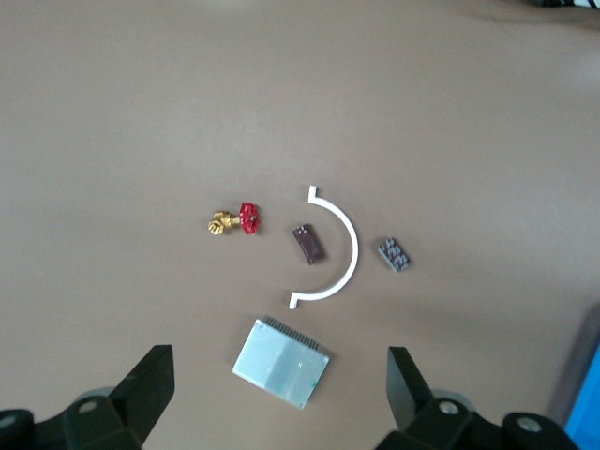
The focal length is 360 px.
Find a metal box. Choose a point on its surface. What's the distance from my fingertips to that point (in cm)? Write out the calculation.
Where the fingertips would meet: pixel (280, 366), depth ≈ 16.4 cm
Metal box: pixel (282, 361), depth ≈ 57.6 cm
Forward = object depth - fingertip depth = 57.6 - 16.4 = 41.2 cm
Right of the fingertips ≈ -2.2 cm
Down from the fingertips ≈ 14.8 cm
Distance = sqrt(forward^2 + right^2 + down^2) = sqrt(41.2^2 + (-2.2)^2 + 14.8^2) = 43.8 cm
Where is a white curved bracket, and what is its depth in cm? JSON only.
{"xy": [296, 295], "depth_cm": 58.1}
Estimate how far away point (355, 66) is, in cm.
56.1
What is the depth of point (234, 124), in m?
0.592
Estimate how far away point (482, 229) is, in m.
0.555
